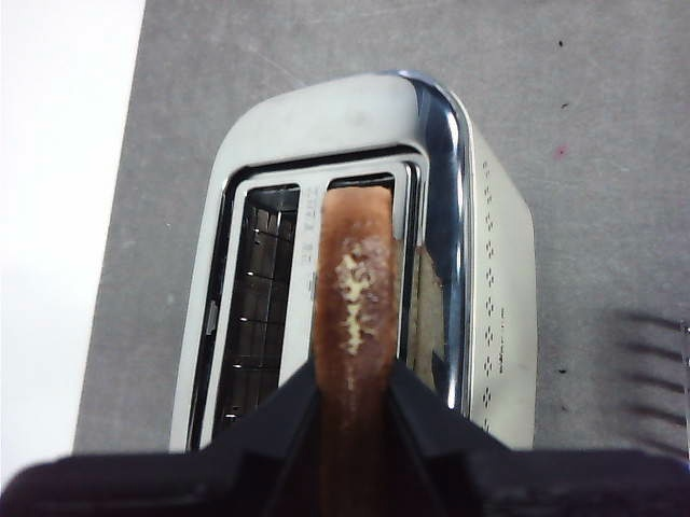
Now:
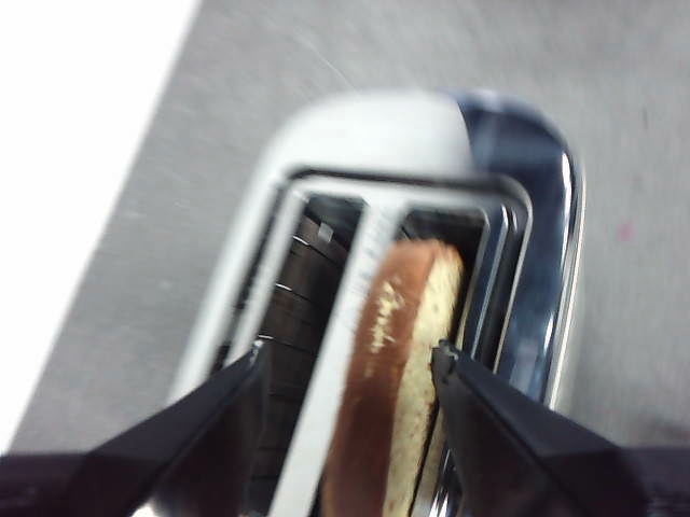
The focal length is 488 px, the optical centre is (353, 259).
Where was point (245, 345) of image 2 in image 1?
[225, 331]
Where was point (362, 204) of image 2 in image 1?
[297, 187]
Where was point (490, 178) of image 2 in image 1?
[390, 142]
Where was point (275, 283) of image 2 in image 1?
[242, 272]
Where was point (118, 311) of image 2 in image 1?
[135, 333]
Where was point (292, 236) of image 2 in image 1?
[250, 228]
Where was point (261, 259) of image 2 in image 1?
[227, 255]
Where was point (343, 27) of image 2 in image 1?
[277, 24]
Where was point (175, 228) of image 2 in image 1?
[168, 247]
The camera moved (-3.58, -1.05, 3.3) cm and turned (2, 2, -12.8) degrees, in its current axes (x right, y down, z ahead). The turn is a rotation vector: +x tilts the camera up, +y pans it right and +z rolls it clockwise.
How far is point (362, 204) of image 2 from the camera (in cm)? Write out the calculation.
Match in image 1: (297, 187)
Lens distortion: small
With the camera's turn undone = (297, 187) rotated by (-2, -2, 12.8) degrees = (296, 191)
Disparity in x = 296 − 362 = -66 px
Pixels from centre = 296 − 353 = -57 px
Depth = (focal length × move right − pixels from centre × move ahead) / disparity = (488 × (-3.58) − (-57) × 3.3) / (-66) = (-1747.04 − (-188.1)) / (-66) = -1558.94 / (-66) = 23.6 cm
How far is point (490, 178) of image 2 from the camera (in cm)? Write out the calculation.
Match in image 1: (390, 142)
Lens distortion: small
With the camera's turn undone = (390, 142) rotated by (-2, -2, 12.8) degrees = (396, 169)
Disparity in x = 396 − 490 = -94 px
Pixels from centre = 396 − 353 = 43 px
Depth = (focal length × move right − pixels from centre × move ahead) / disparity = (488 × (-3.58) − 43 × 3.3) / (-94) = (-1747.04 − 141.9) / (-94) = -1888.94 / (-94) = 20.1 cm
